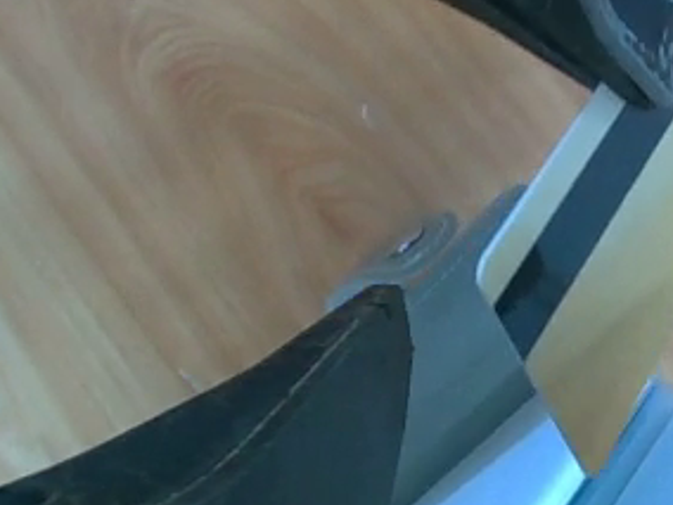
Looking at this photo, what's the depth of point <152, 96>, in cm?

28.2

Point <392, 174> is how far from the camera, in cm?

29.0

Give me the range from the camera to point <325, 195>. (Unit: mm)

284

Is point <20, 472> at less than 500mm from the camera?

yep

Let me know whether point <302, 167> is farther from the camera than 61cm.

nope

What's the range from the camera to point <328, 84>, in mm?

294

